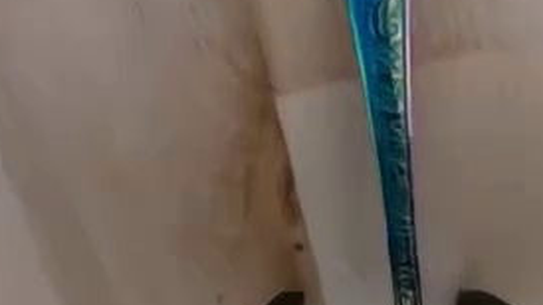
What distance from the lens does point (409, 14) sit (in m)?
0.08

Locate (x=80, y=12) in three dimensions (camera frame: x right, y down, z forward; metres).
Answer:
(-0.025, -0.018, 0.088)

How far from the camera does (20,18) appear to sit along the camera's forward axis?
8.9 centimetres

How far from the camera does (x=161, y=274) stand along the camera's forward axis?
0.312ft

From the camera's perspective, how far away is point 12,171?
0.309ft

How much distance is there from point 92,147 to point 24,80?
0.01 meters

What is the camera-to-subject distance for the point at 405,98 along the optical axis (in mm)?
86

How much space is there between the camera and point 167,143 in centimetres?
9.0

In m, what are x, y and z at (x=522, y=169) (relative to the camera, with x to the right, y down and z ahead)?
(0.035, 0.002, 0.085)

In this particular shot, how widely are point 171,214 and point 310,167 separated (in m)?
0.02

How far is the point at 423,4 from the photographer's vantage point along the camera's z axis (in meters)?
0.08

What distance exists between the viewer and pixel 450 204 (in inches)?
3.46

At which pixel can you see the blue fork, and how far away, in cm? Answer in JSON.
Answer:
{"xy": [397, 185], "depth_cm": 8.8}

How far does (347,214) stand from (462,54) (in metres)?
0.03
